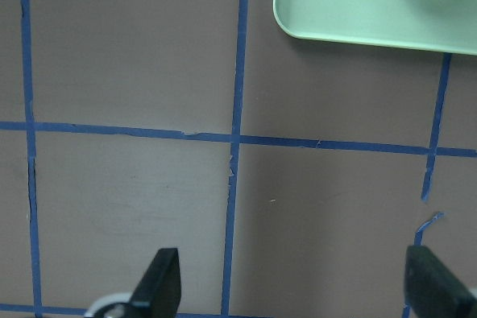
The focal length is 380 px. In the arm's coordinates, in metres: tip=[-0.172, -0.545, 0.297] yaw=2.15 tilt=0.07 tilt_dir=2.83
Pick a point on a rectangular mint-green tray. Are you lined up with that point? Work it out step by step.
Rectangular mint-green tray: pixel (376, 10)
Where the gripper would land: (266, 158)
Gap right in the image ~ 0.125 m
Gap up in the image ~ 0.166 m
Image right, in the arm's axes = (cos(yaw), sin(yaw)) = (cos(2.15), sin(2.15)) = (-0.547, 0.837)
Image up, in the arm's axes = (-sin(yaw), cos(yaw)) = (-0.837, -0.547)
Move = gap right * image right + gap up * image up = 0.125 * (-0.547, 0.837) + 0.166 * (-0.837, -0.547) = (-0.207, 0.014) m
Target = tip + move = (-0.172, -0.545) + (-0.207, 0.014) = (-0.379, -0.531) m
Distance to move = sqrt((-0.207)**2 + 0.014**2) = 0.207 m
Lined up (within 0.02 m)? 0.207 >= 0.02, so no
